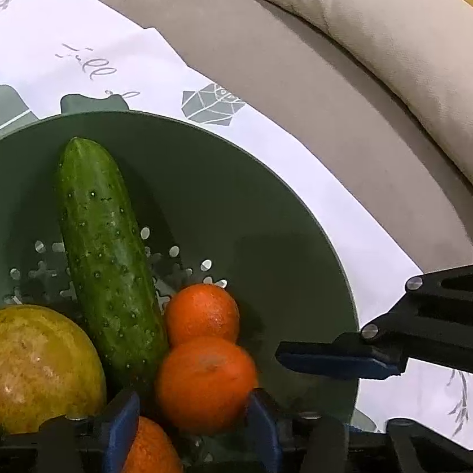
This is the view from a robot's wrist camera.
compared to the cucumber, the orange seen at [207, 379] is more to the right in this shot.
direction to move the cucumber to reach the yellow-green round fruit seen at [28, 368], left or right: left
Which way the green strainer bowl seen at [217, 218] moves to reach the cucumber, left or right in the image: left.
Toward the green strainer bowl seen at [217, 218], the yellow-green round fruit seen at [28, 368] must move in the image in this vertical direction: up.
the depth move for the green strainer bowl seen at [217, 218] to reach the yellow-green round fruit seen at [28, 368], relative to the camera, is closer
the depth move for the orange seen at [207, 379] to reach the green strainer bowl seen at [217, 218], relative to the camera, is farther
